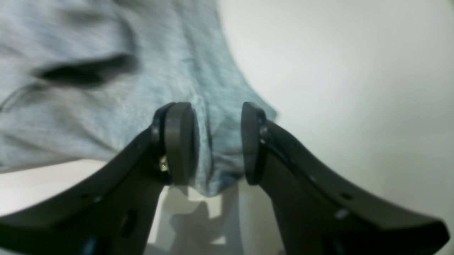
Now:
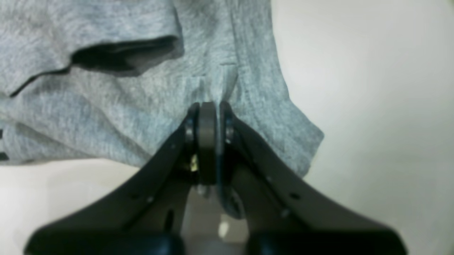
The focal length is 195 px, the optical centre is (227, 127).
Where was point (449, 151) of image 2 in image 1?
[404, 129]
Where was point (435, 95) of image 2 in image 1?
[380, 78]
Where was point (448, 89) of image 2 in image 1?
[393, 72]
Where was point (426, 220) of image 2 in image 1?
[393, 198]
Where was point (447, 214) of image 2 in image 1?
[414, 191]
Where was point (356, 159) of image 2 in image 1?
[313, 144]
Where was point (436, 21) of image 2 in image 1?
[370, 12]
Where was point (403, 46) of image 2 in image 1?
[342, 38]
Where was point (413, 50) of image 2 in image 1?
[352, 41]
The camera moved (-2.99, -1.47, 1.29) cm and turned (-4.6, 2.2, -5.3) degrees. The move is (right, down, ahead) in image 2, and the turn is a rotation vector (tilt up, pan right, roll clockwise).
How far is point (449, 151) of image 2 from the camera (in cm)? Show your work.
Same point in image 1: (404, 129)
Lens distortion: too large to triangulate
Depth by eye ≈ 12.8 cm
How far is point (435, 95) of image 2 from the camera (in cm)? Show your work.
Same point in image 1: (380, 78)
Lens distortion: small
Without the rotation = (380, 78) rotated by (4.6, -2.2, 5.3) degrees = (376, 77)
Disparity in x = 376 - 435 = -59 px
Pixels from centre = 376 - 227 = 149 px
Depth = (focal length × move right - pixels from centre × move ahead) / disparity = (195 × (-2.99) - 149 × 1.29) / (-59) = (-583.05 - 192.21) / (-59) = -775.26 / (-59) = 13.1 cm
